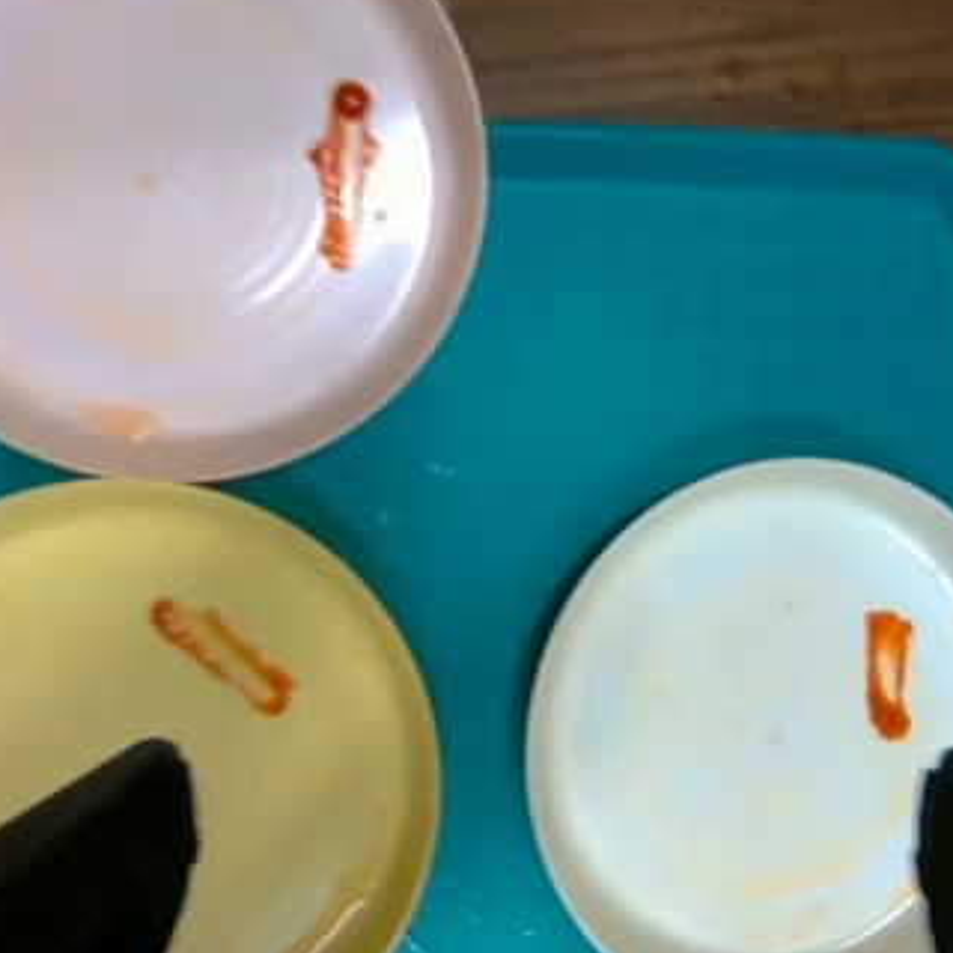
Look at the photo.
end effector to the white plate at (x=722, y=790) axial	17.6 centimeters
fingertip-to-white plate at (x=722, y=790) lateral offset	5.6 centimeters right
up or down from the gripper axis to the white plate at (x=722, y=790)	down
